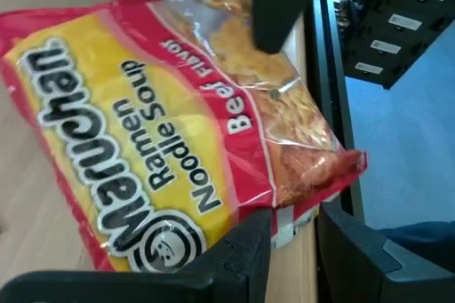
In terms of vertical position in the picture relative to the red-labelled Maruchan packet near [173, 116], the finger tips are further down.
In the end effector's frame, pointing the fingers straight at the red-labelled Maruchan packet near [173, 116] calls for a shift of 4.6 cm to the left and 3.4 cm up.
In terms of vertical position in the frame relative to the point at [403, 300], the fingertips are further up.
